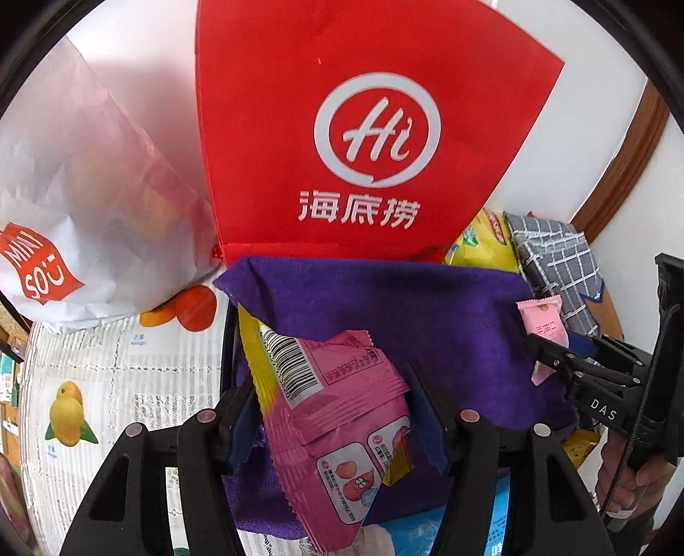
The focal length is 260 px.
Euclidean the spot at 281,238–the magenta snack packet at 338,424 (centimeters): 16
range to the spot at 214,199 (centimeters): 16
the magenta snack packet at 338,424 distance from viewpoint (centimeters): 9
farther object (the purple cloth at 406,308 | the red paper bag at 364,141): purple cloth
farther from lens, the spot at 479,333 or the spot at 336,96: spot at 479,333
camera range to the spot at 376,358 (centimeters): 11
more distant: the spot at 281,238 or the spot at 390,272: spot at 390,272
